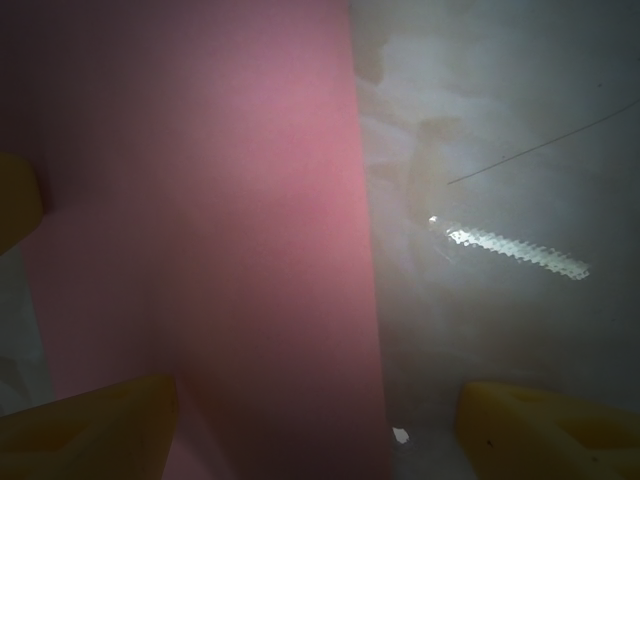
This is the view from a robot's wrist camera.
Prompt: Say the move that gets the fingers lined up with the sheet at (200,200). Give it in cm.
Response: 2.6 cm to the left, then 4.5 cm up

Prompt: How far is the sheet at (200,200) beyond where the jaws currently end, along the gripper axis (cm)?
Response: 1.0 cm

